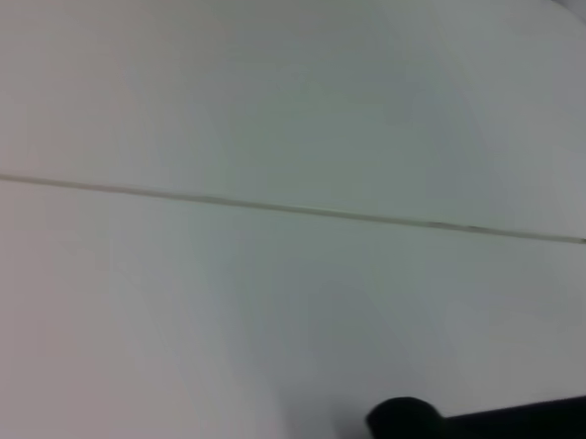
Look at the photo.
Determine the distance from the spot at x=239, y=428 to the spot at x=260, y=184. Report lengths in inches.
Answer:
5.3 in.
What's the spatial distance between the spot at x=189, y=3 and the spot at x=179, y=227? Report lengths in inches.
Answer:
8.9 in.
Is distance camera to the spot at x=189, y=3 smaller than 30 in? Answer yes or no.
Answer:
Yes.
What's the z-distance of the spot at x=366, y=84 from the camera? Report lengths in inches.
Answer:
17.7 in.
What depth does the camera see the spot at x=282, y=345 at? Report lengths in inches.
Answer:
9.4 in.
Distance from camera to the spot at x=151, y=6 minus distance to the spot at x=239, y=428: what is it? Report lengths in inches.
Answer:
7.6 in.
